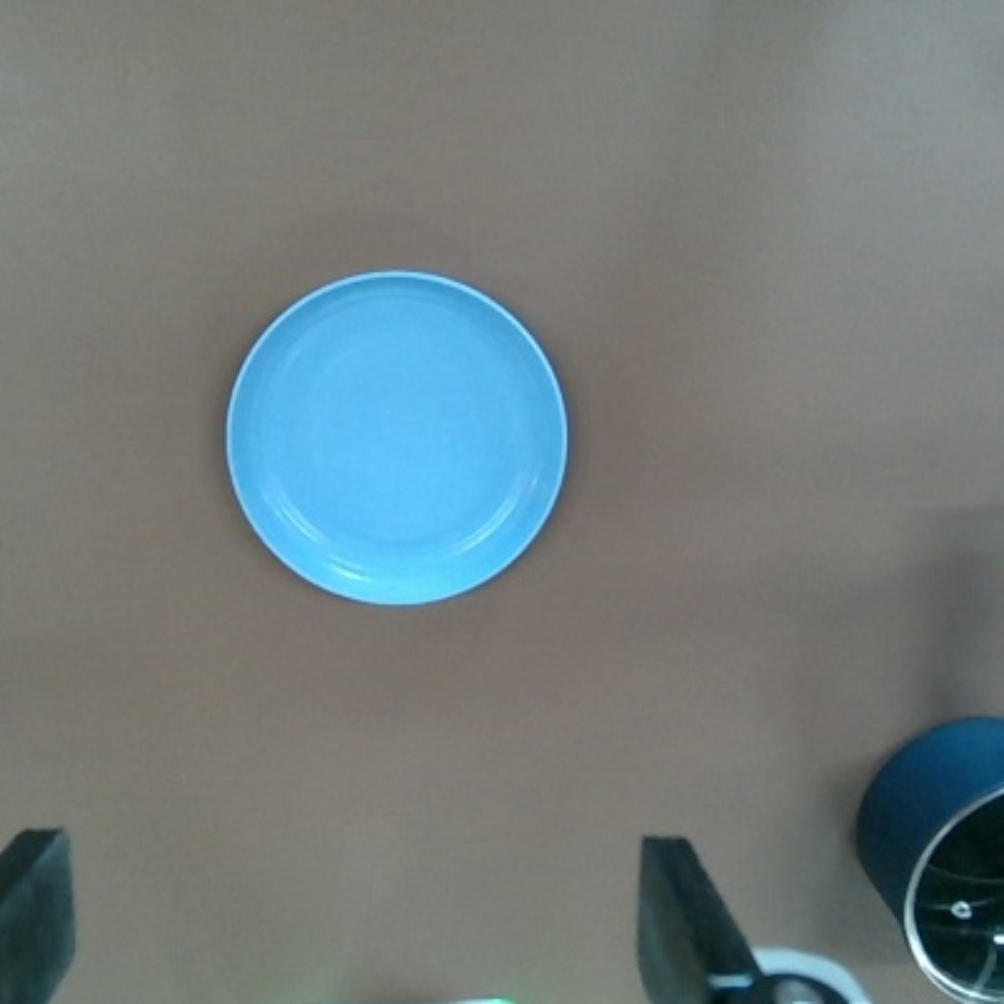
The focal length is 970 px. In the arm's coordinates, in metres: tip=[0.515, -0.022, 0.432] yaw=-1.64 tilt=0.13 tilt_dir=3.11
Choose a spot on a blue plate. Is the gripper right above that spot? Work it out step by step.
Blue plate: pixel (398, 440)
Spot straight below the gripper: (398, 433)
Gap right in the image ≈ -0.001 m
Gap up in the image ≈ -0.005 m
Image right, in the arm's axes = (cos(yaw), sin(yaw)) = (cos(-1.64), sin(-1.64)) = (-0.069, -0.998)
Image up, in the arm's axes = (-sin(yaw), cos(yaw)) = (0.998, -0.069)
Move = gap right * image right + gap up * image up = -0.001 * (-0.069, -0.998) + (-0.005) * (0.998, -0.069) = (-0.005, 0.001) m
Goal = tip + move = (0.515, -0.022) + (-0.005, 0.001) = (0.510, -0.021) m
Distance to move = sqrt((-0.005)^2 + 0.001^2) = 0.005 m
Lined up (within 0.02 m)? 0.005 < 0.02, so yes
